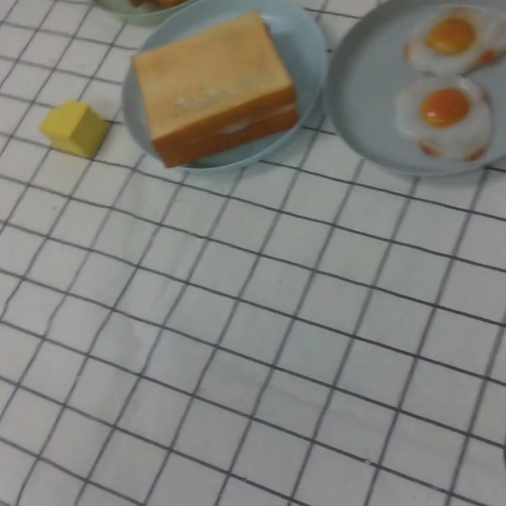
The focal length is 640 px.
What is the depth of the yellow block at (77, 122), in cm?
59.1
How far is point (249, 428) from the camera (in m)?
0.45
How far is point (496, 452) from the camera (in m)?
0.41
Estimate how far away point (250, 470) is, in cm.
44.1
